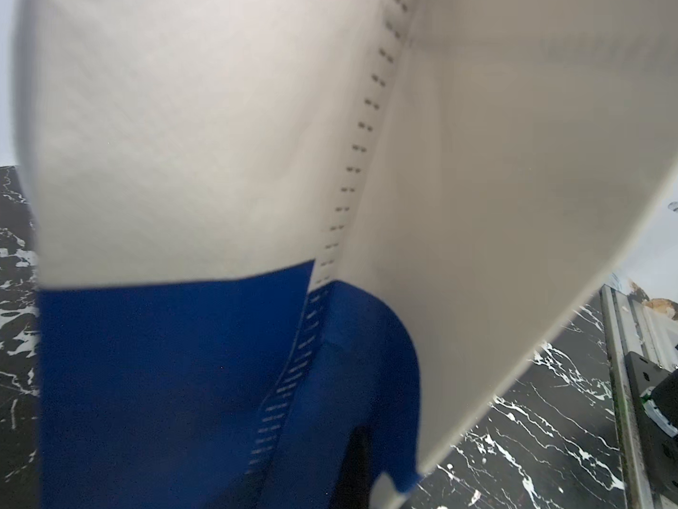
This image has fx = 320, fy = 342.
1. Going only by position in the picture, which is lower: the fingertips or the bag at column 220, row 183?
the fingertips
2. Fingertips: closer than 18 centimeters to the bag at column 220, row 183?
yes
